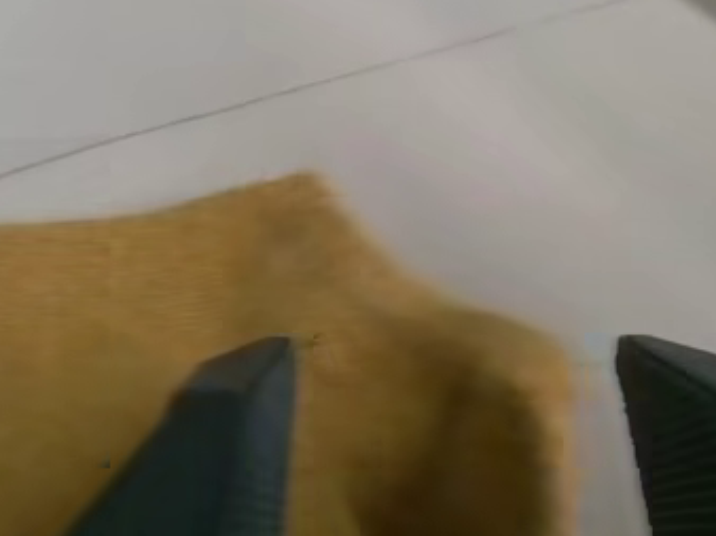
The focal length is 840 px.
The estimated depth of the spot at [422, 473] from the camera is 10.6 centimeters.
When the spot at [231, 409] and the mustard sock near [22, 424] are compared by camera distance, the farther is the mustard sock near [22, 424].
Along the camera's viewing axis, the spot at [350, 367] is 12.2 centimeters out.
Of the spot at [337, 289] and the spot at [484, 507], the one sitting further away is the spot at [337, 289].
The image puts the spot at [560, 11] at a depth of 27.4 centimeters.
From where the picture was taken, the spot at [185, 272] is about 14.2 centimeters away.
